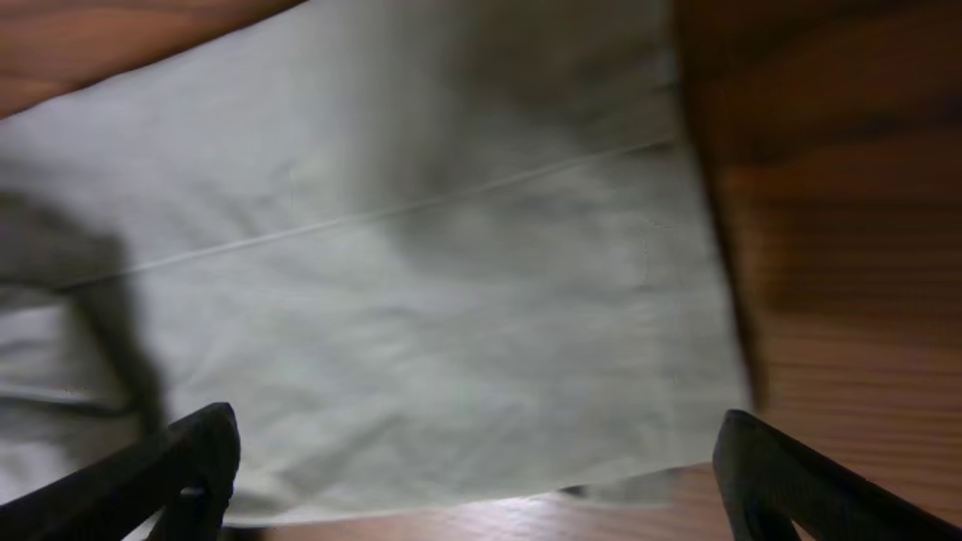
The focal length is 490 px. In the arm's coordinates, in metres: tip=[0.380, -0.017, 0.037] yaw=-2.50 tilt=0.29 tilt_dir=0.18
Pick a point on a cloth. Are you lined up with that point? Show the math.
Cloth: pixel (385, 188)
Where the gripper would land: (523, 338)
Gap right in the picture ≈ -0.041 m
Gap up in the picture ≈ 0.042 m
Picture right, in the arm's axes = (cos(yaw), sin(yaw)) = (cos(-2.50), sin(-2.50)) = (-0.801, -0.598)
Picture up, in the arm's axes = (-sin(yaw), cos(yaw)) = (0.598, -0.801)
Move = gap right × picture right + gap up × picture up = -0.041 × (-0.801, -0.598) + 0.042 × (0.598, -0.801) = (0.058, -0.009) m
Target = tip + move = (0.380, -0.017) + (0.058, -0.009) = (0.438, -0.026) m
Distance to move = √(0.058² + (-0.009)²) = 0.059 m
Lined up (within 0.02 m)? 0.059 ≥ 0.02, so no
